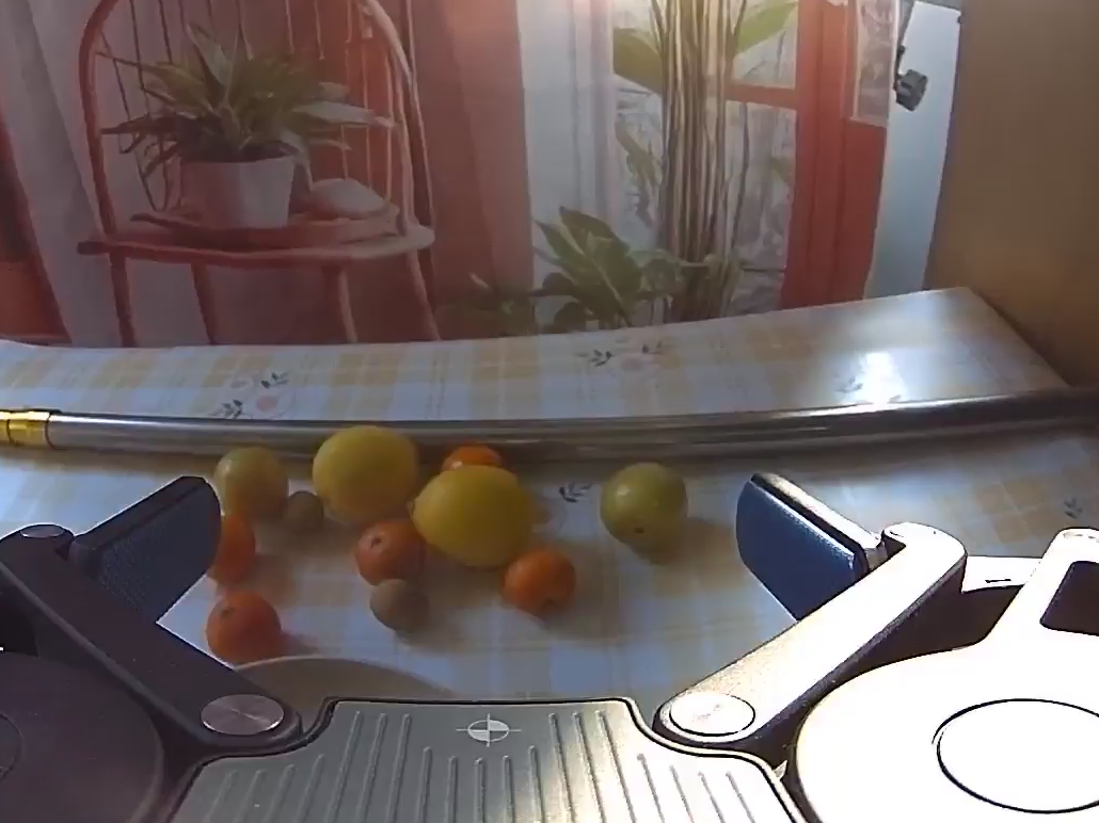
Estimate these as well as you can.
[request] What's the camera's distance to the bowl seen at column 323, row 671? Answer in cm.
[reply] It's roughly 33.5 cm from the lens.
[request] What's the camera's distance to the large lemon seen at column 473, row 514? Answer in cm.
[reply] It's roughly 39.7 cm from the lens.
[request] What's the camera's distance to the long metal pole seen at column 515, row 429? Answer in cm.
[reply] It's roughly 47.9 cm from the lens.
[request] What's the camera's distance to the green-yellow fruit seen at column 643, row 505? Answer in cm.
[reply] It's roughly 40.1 cm from the lens.
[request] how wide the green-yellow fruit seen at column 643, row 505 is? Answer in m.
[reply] Something like 0.048 m.
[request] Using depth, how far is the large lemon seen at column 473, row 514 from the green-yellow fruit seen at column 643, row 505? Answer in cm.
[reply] 8.9 cm
